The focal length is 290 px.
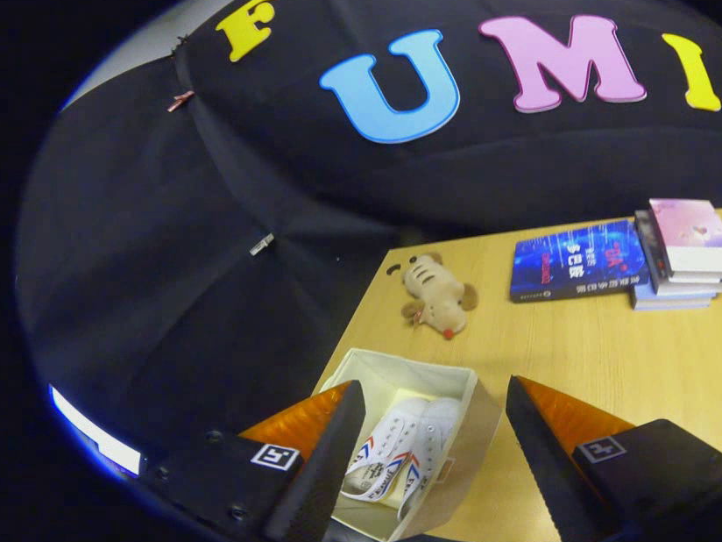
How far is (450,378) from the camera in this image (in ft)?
1.035

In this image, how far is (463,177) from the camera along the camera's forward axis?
2.248 feet

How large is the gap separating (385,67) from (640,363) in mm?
874

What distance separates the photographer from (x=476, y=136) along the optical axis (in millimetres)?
583

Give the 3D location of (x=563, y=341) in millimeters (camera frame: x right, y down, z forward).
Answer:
(325, 138, 374)

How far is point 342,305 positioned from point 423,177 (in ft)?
2.159

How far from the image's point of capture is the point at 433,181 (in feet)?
2.411

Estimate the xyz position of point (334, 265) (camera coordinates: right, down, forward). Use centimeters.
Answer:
(-10.6, -2.5, 112.2)

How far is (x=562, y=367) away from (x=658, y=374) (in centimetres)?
16.6

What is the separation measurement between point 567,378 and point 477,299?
0.268 meters

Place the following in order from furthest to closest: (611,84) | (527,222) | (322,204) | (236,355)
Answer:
(322,204) > (236,355) > (527,222) > (611,84)

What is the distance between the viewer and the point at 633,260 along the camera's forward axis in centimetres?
32.6

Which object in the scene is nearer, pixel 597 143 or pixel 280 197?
pixel 597 143

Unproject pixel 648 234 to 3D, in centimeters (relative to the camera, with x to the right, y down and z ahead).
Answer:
(53.8, -8.6, 34.0)

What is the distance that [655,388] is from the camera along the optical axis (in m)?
0.203

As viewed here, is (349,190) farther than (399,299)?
Yes

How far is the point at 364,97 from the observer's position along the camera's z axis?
0.624m

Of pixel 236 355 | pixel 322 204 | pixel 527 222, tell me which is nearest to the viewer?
pixel 527 222

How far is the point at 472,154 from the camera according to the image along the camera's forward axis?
62.3cm

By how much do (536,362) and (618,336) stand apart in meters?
0.150

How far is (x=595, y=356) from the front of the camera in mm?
316

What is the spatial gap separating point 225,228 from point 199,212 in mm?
127
